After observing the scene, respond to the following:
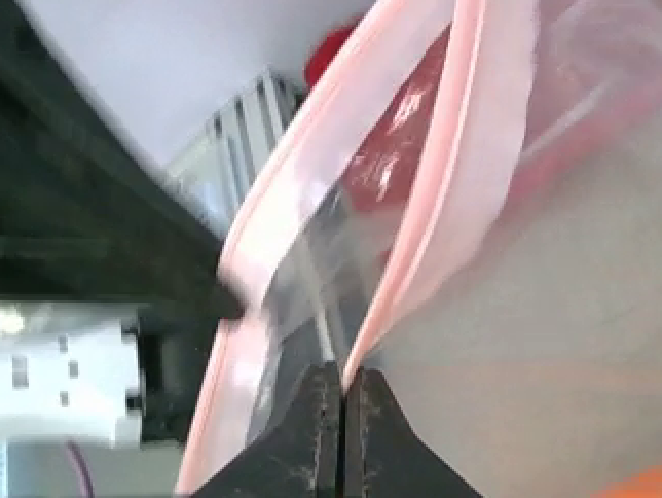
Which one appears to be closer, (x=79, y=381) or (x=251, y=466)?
(x=251, y=466)

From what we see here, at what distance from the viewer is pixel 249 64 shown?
0.726m

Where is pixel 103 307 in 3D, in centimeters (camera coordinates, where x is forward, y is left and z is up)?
(22.3, 6.2, -1.6)

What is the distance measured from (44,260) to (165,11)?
484 millimetres

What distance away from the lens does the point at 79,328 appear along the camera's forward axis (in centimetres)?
49.4

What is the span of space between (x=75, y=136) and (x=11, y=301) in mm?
55

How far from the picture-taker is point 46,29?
0.648m

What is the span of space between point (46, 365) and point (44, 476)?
40.2 cm

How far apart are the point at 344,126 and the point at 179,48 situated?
0.548 metres

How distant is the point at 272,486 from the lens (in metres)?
0.086

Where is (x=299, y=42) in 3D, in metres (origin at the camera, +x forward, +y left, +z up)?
(0.713, 0.027, 0.180)

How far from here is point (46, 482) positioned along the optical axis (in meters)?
0.807

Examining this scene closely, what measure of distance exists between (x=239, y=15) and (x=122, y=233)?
0.515m

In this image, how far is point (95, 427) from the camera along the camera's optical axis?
1.548ft

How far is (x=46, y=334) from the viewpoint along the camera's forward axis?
0.482m

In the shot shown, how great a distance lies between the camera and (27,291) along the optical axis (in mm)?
222

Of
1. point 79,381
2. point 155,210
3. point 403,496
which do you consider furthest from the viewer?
point 79,381

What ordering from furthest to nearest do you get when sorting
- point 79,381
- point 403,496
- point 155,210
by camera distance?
point 79,381
point 155,210
point 403,496

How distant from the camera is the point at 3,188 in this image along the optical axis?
188mm

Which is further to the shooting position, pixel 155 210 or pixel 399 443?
pixel 155 210

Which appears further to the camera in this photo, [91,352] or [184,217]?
[91,352]

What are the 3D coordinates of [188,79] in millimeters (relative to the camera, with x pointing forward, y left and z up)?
(726, 126, 150)

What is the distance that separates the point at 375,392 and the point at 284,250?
80mm
